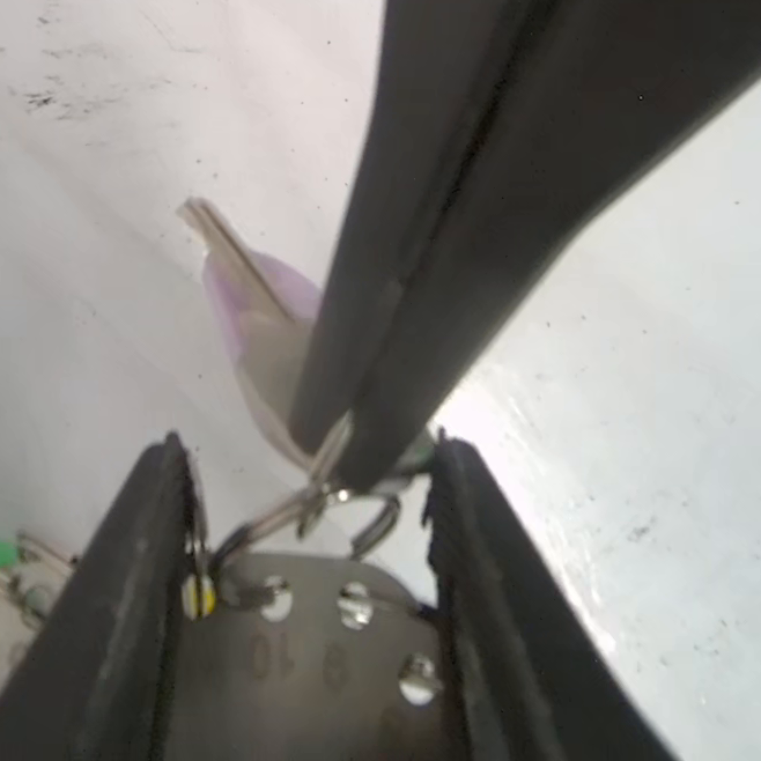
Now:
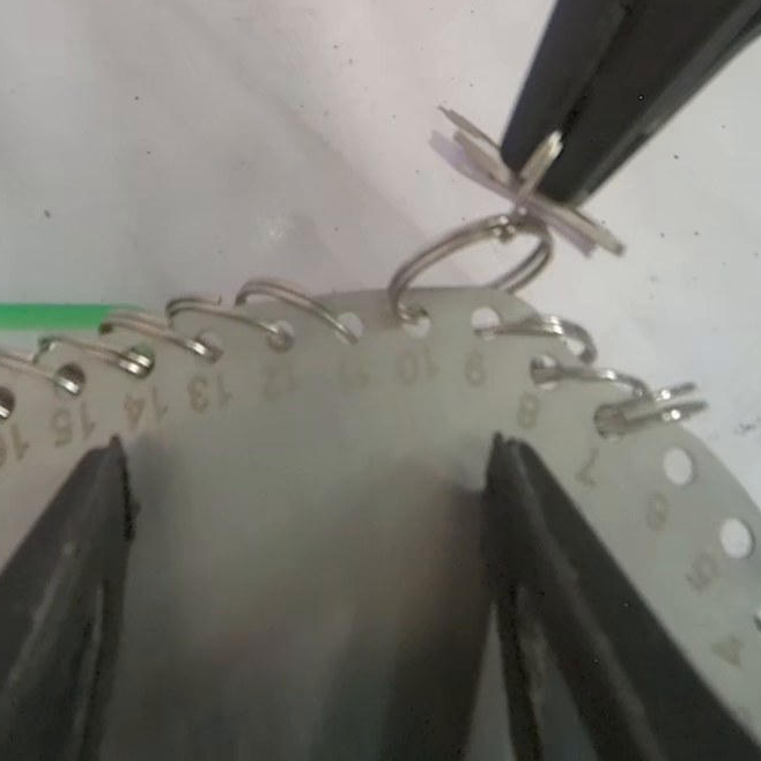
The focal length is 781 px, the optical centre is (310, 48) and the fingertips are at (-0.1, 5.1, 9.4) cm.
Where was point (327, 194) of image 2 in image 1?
[190, 338]
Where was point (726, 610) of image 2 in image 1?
out of view
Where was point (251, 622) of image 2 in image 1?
out of view
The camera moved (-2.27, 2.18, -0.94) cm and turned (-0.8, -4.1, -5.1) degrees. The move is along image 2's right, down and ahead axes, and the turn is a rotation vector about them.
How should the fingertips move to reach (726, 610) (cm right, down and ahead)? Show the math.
Same point in image 1: out of view, so can't triangulate
Estimated depth ≈ 9.1 cm
Right of the camera ≈ 4.9 cm
Down from the camera ≈ 6.2 cm
Offset = (right, down, depth) - fingertips = (4.9, 6.2, 9.1) - (-0.1, 5.1, 9.4) = (5.0, 1.1, -0.3) cm
If I closed now, would that point be between the fingertips? maybe
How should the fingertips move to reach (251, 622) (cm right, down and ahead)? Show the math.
Same point in image 1: out of view, so can't triangulate
Estimated depth ≈ 8.8 cm
Right of the camera ≈ -0.7 cm
Down from the camera ≈ 6.0 cm
Offset = (right, down, depth) - fingertips = (-0.7, 6.0, 8.8) - (-0.1, 5.1, 9.4) = (-0.6, 0.9, -0.6) cm
If I closed now, would that point be between the fingertips? yes
